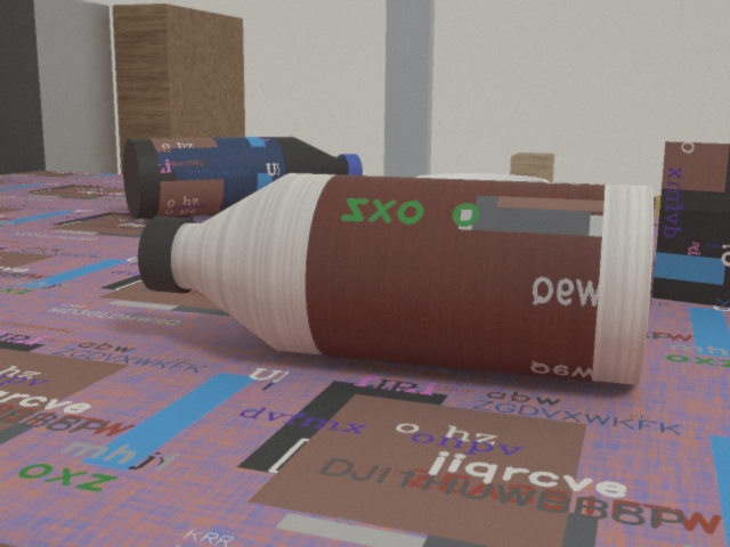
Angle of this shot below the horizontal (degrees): 12
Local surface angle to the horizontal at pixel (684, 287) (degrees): 90
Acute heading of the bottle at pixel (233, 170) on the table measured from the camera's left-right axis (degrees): 27
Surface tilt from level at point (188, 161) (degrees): 61
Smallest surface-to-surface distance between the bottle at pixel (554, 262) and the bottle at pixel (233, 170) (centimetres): 29.3
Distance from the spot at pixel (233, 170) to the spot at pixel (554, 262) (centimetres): 43.2
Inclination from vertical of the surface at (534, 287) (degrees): 8
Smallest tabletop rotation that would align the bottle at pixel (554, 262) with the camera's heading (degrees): 75
